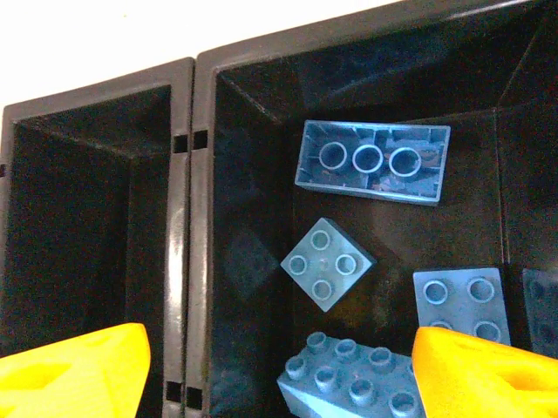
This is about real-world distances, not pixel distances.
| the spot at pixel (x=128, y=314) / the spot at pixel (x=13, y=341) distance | 6.7 cm |
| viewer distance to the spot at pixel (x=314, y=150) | 16.4 cm |
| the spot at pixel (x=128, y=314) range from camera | 22.7 cm |
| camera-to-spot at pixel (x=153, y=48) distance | 24.8 cm |
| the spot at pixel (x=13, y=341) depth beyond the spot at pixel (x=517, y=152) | 3.8 cm |
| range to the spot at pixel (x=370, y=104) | 14.9 cm |
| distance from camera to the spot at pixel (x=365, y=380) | 13.1 cm |
